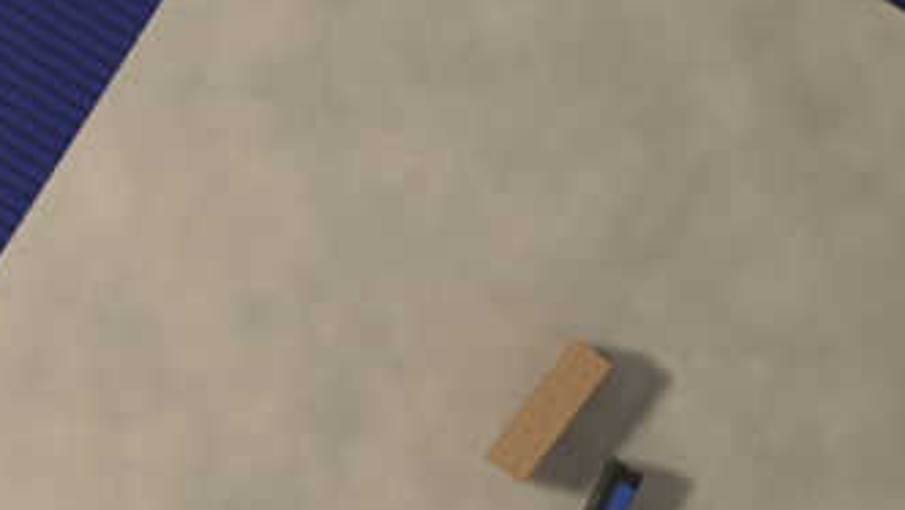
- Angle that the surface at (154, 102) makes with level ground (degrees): 0
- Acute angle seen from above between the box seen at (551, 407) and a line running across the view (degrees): 53
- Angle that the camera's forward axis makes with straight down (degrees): 5
